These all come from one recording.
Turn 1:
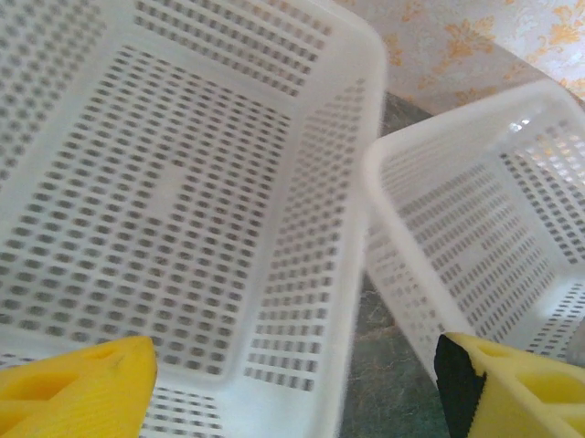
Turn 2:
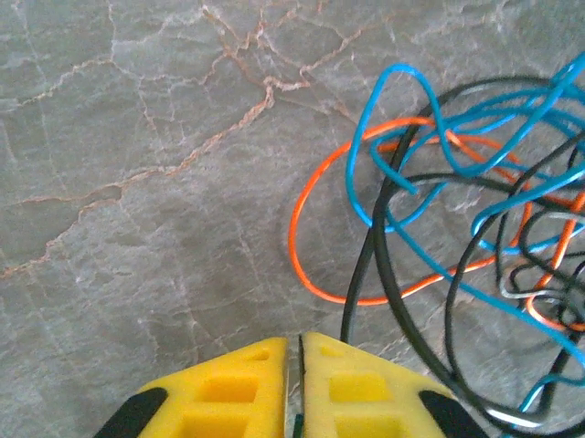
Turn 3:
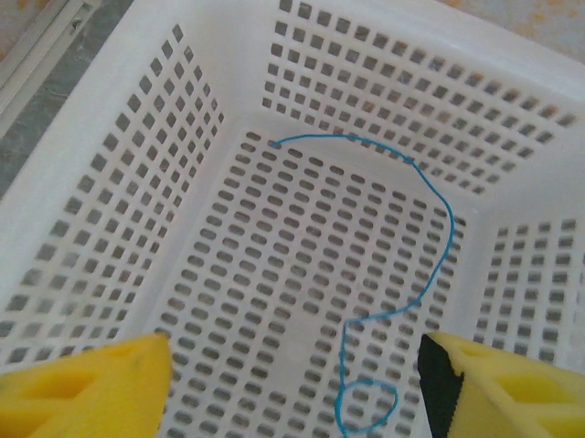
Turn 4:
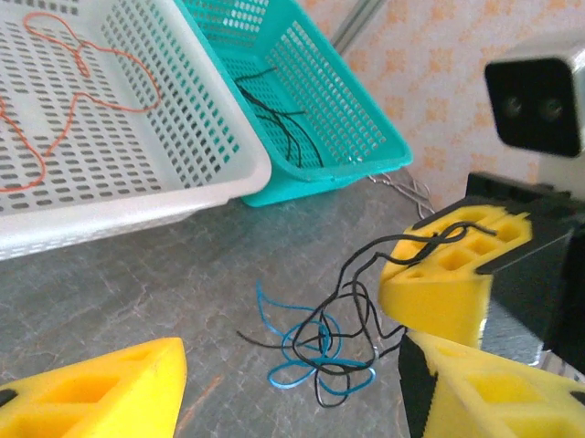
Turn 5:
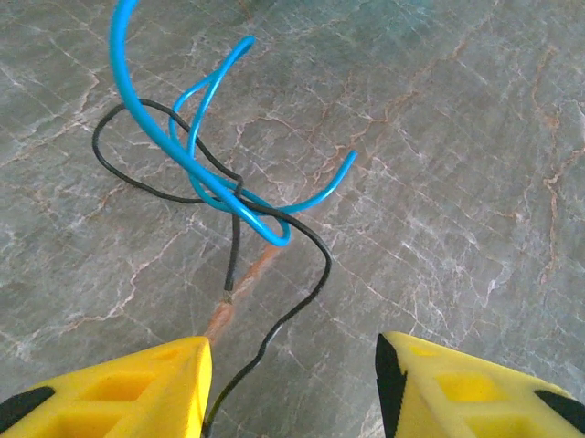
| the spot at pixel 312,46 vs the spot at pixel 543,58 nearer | the spot at pixel 312,46 |
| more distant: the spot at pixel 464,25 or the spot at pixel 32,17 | the spot at pixel 464,25 |
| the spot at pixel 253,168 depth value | 14.4cm |
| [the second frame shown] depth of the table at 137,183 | 10.3cm |
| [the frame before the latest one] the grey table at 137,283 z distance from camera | 29.6cm |
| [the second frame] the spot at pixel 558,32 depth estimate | 13.3cm |
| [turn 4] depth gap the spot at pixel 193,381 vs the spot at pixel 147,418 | 20.6cm |
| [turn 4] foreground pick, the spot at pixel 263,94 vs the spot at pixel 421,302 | the spot at pixel 421,302 |
